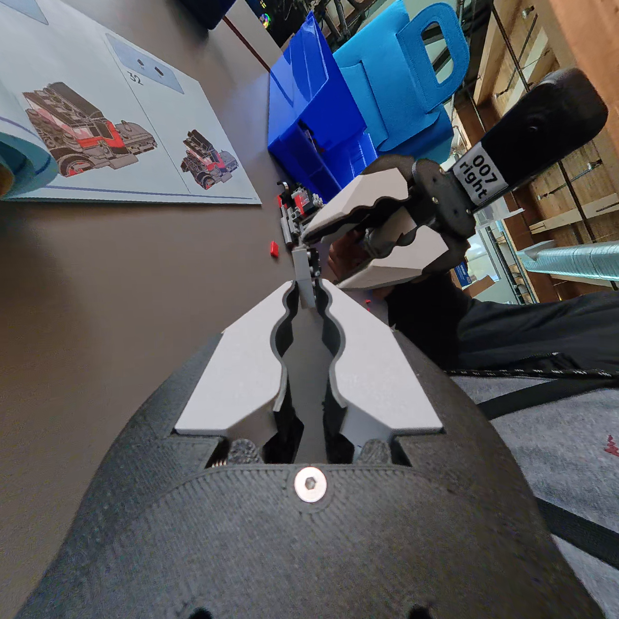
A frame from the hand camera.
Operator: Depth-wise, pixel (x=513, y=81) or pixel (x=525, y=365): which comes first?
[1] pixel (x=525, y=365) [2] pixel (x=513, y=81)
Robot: 1
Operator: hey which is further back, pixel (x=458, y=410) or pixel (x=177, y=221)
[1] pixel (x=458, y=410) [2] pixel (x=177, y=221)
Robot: 2
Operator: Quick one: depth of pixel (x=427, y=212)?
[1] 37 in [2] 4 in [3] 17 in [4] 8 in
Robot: 4
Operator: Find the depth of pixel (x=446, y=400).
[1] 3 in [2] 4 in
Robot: 1
